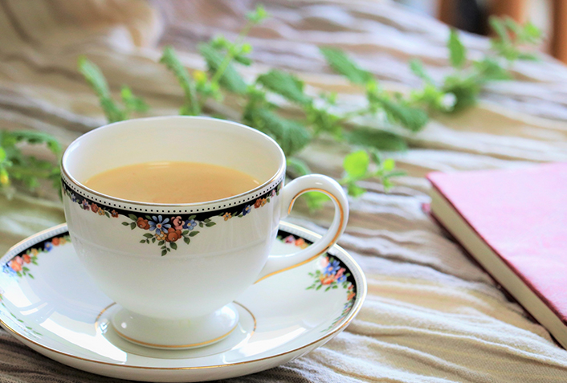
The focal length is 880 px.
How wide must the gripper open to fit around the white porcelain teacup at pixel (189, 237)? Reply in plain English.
The breadth of the white porcelain teacup at pixel (189, 237) is about 8.6 cm.

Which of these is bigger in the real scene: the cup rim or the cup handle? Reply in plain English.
In actual size, the bigger of the cup handle and the cup rim is the cup rim.

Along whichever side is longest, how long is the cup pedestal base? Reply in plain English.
Tip to tip, the cup pedestal base measures about 4.6 cm.

